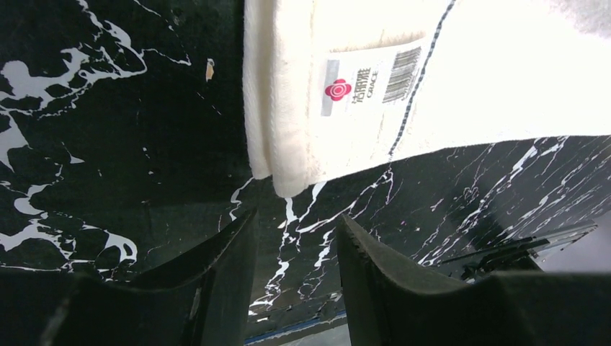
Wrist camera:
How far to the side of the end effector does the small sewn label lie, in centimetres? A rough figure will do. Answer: The arm's lateral step to align the jaws with the small sewn label is 3 cm right.
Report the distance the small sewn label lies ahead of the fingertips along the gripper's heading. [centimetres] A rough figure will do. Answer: Measured along the approach axis, the fingertips are short of the small sewn label by 3 cm.
